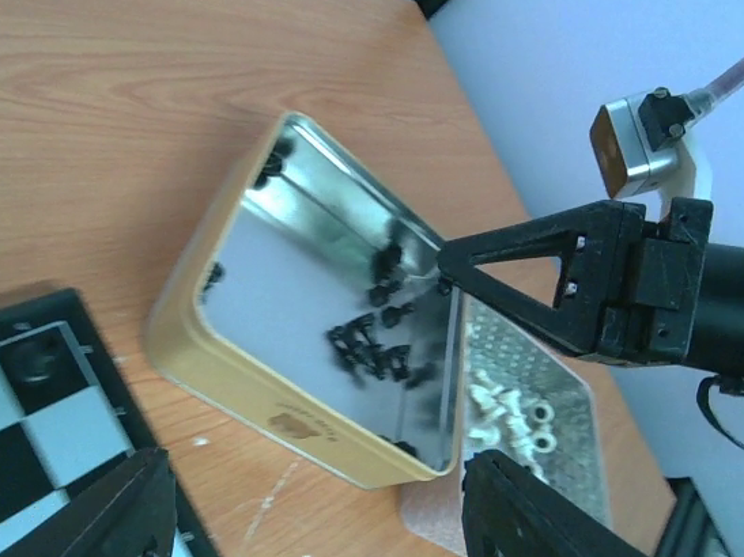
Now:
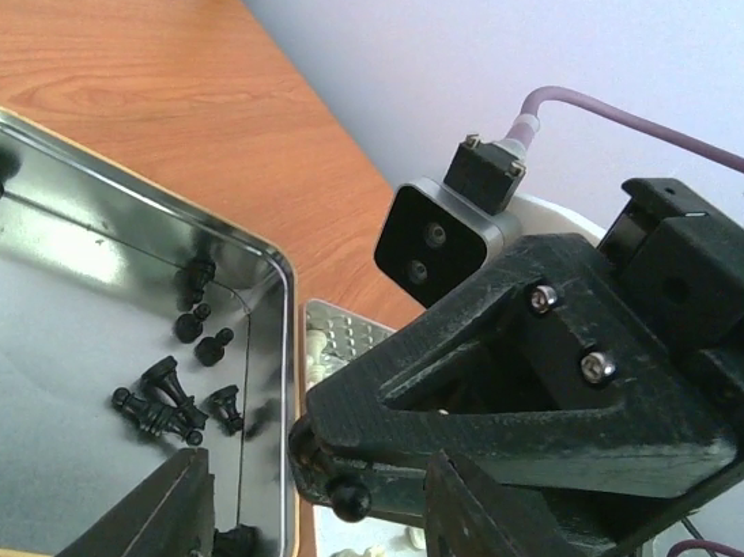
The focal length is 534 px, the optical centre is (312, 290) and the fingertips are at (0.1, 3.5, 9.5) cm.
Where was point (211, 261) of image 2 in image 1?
[400, 249]
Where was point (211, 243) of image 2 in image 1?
[406, 237]
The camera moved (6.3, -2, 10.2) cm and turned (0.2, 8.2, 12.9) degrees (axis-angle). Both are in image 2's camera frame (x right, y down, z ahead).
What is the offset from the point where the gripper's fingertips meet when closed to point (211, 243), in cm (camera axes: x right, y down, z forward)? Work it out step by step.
Match in image 1: (406, 237)
Lens distortion: small
Without the rotation = (406, 237) rotated by (-0.2, -8.2, -12.9) degrees = (316, 229)
Shift in x = 316 - 211 = 105 px
Pixels from centre = 316 - 312 = 4 px
Depth = (focal length × move right - pixels from centre × move ahead) / shift = (534 × 6.3 - 4 × 10.2) / 105 = (3364.2 - 40.8) / 105 = 3323.4 / 105 = 31.7 cm
Right of the camera = (x - centre x) × depth / focal length = (211 - 312) × 31.7 / 534 = -6.0 cm
Down from the camera = (y - centre y) × depth / focal length = (243 - 290) × 31.7 / 534 = -2.8 cm
From the fingertips = (right, down, depth) - fingertips = (-6.0, -2.8, 31.7) - (0.1, 3.5, 9.5) = (-6.1, -6.3, 22.2) cm
If I closed now, would that point be between the fingertips? no
